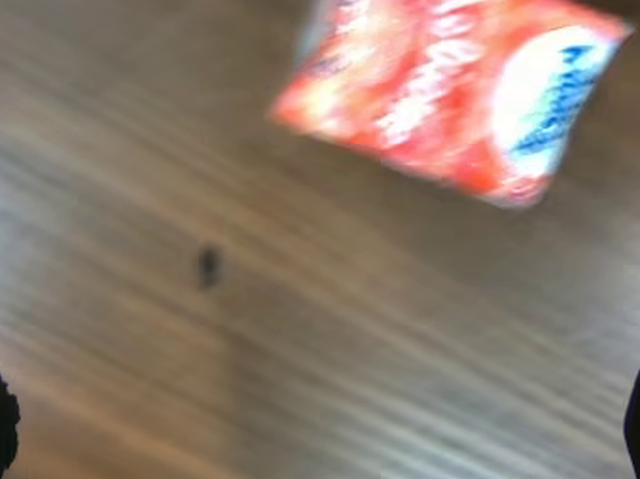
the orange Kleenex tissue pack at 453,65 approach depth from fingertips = 65 millimeters
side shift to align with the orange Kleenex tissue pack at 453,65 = right by 31 millimeters
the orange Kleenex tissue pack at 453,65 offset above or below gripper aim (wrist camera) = up by 35 millimeters
